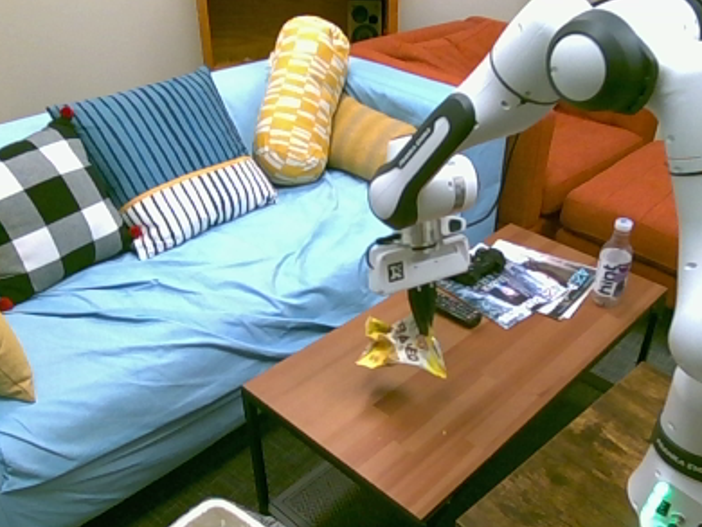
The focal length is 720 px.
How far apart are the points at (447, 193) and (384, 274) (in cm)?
18.7
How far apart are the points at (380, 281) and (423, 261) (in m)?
0.091
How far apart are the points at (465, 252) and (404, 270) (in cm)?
13.1
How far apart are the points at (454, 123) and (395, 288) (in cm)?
35.2
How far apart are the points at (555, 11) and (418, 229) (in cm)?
44.1
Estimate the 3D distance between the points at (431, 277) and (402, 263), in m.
0.067
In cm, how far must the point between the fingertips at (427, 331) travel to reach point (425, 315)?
3.8
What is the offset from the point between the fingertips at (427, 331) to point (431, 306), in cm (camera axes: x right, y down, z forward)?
0.5, -4.5, -2.1
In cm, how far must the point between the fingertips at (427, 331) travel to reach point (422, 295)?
7.5
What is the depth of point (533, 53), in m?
0.850
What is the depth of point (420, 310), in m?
1.258
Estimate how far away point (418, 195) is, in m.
1.030
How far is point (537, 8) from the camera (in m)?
0.839
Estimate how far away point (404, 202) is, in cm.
103.6
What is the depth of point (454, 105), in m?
0.931
